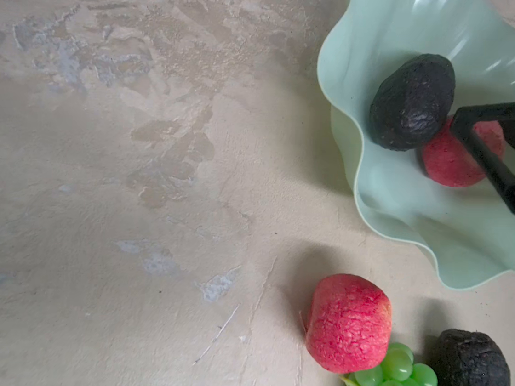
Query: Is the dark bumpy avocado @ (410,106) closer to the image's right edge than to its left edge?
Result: Yes.
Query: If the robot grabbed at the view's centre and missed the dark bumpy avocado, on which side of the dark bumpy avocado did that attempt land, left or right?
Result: Left.
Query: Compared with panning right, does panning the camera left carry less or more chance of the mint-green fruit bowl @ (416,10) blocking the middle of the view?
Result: Less.
